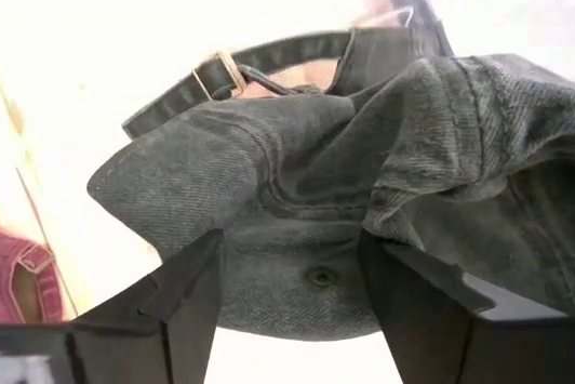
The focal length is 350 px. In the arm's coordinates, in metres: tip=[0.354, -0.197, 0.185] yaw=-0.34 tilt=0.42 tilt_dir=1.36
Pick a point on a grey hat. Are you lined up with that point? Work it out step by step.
Grey hat: pixel (355, 200)
Where the gripper would land: (299, 243)
Gap right in the image ≈ 0.018 m
Gap up in the image ≈ 0.015 m
Image right, in the arm's axes = (cos(yaw), sin(yaw)) = (cos(-0.34), sin(-0.34)) = (0.943, -0.333)
Image up, in the arm's axes = (-sin(yaw), cos(yaw)) = (0.333, 0.943)
Move = gap right · image right + gap up · image up = 0.018 · (0.943, -0.333) + 0.015 · (0.333, 0.943) = (0.022, 0.008) m
Target = tip + move = (0.354, -0.197) + (0.022, 0.008) = (0.376, -0.189) m
Length of the move = √(0.022² + 0.008²) = 0.023 m
Lined up (within 0.02 m)? 0.023 ≥ 0.02, so no
